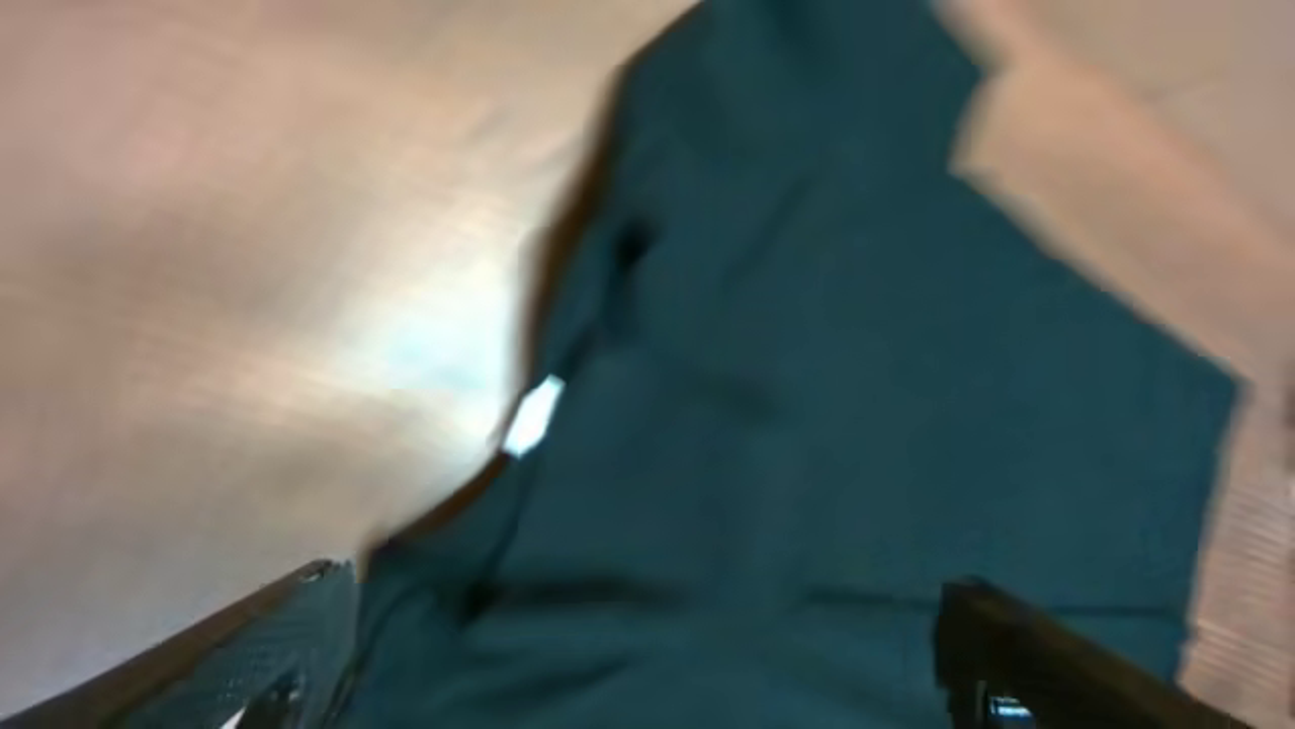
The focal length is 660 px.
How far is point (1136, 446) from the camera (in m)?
0.509
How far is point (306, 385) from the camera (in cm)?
25.8
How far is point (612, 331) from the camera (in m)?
0.308
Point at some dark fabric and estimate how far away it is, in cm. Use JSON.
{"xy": [875, 416], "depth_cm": 38.2}
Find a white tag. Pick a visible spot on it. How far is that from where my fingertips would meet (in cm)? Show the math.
Where the fingertips would meet: pixel (643, 598), depth: about 9.5 cm
White tag: pixel (529, 426), depth: about 29.7 cm
Forward = object depth - fingertip depth = 29.7 - 9.5 = 20.2 cm
Right of the fingertips: about -5.4 cm
Down from the fingertips: about -0.7 cm
Distance = sqrt(forward^2 + right^2 + down^2) = sqrt(20.2^2 + (-5.4)^2 + (-0.7)^2) = 20.9 cm
